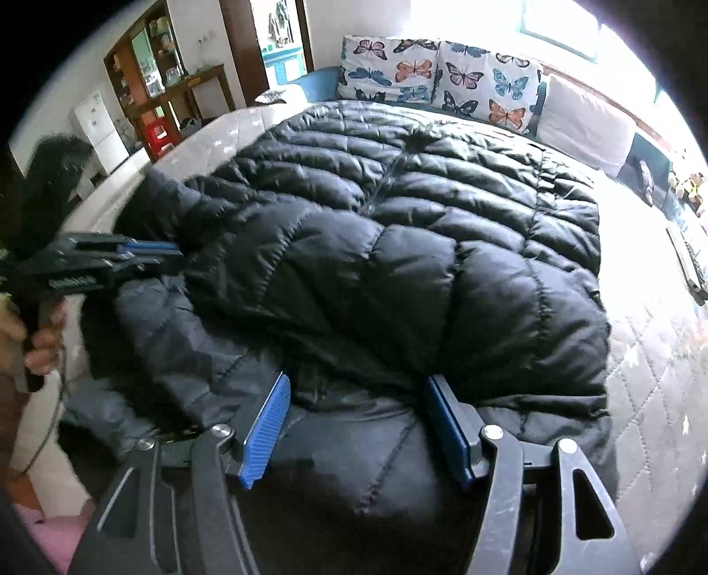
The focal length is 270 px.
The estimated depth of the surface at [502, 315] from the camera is 11 centimeters.
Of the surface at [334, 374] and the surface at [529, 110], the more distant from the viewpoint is the surface at [529, 110].
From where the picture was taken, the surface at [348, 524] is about 8 centimeters away.
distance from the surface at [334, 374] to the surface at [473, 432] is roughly 7 centimeters
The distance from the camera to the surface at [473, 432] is 7 centimeters.
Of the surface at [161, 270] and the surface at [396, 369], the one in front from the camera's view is the surface at [396, 369].
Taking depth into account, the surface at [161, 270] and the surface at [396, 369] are 17 centimeters apart.
